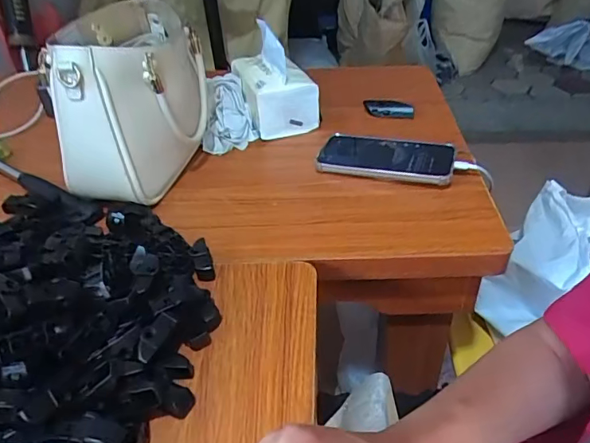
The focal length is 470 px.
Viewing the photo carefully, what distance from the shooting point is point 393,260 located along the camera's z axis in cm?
47.0

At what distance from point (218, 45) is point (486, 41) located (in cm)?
122.6

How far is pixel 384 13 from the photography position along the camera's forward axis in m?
1.558

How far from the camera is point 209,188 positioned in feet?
1.914

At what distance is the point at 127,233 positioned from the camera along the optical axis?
0.492m

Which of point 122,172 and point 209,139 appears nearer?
point 122,172

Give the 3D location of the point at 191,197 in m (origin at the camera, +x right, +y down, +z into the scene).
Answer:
(-0.120, -0.028, 0.567)

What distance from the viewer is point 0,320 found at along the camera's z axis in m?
0.331

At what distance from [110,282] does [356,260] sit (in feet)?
0.729

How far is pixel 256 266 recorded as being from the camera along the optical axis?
46.3cm

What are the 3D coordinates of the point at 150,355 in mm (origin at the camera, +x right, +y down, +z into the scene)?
(-107, 100, 365)

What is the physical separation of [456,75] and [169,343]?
6.427ft

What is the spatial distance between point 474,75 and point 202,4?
4.060 ft

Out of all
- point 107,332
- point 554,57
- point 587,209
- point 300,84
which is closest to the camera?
point 107,332

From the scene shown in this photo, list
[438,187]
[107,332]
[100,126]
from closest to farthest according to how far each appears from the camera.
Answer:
[107,332], [100,126], [438,187]

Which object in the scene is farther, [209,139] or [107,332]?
[209,139]

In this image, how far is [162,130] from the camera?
21.47 inches

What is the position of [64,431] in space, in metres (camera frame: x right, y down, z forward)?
(-0.141, 0.129, 0.305)

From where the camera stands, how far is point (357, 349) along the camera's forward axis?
0.789 meters

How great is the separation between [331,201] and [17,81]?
593 millimetres

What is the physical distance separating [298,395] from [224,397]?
5.5cm

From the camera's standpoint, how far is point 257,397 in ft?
1.188

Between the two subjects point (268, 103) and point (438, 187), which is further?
point (268, 103)
